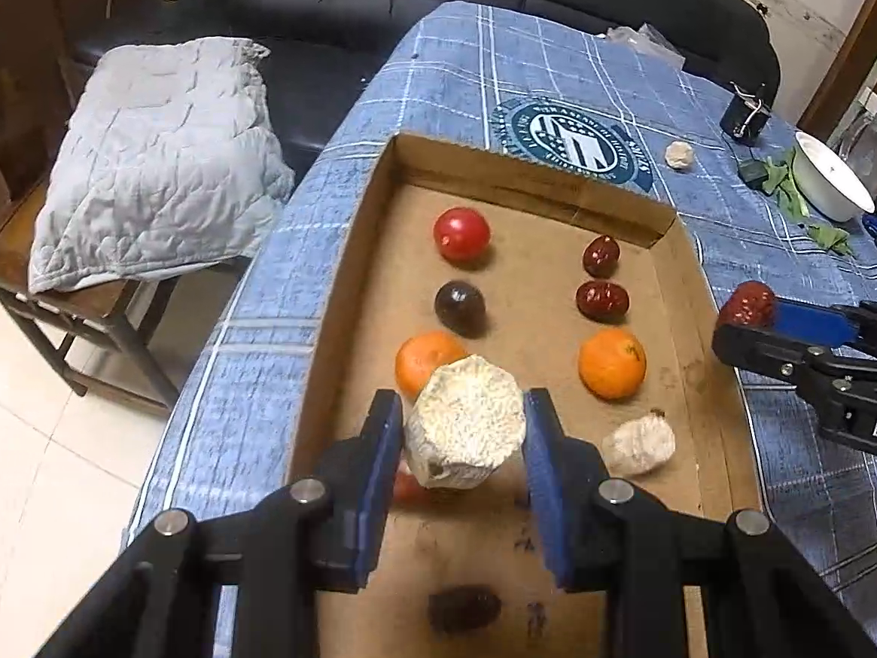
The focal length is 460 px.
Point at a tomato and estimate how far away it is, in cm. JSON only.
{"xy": [459, 230], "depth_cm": 24.0}
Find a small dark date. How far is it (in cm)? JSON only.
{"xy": [598, 298], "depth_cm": 24.6}
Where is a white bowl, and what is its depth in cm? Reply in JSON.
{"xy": [823, 176], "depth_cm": 41.0}
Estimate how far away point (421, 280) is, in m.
0.24
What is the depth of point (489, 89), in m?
0.41
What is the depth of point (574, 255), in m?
0.28
